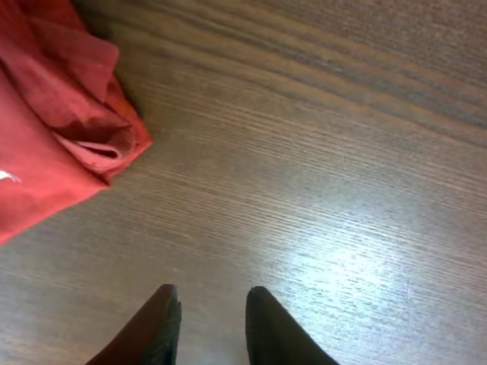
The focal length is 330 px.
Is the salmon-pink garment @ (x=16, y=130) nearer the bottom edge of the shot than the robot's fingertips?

no

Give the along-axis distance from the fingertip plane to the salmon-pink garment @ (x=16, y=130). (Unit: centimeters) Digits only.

9.2

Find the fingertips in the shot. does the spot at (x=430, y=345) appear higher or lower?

lower

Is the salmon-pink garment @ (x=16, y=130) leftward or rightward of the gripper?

left

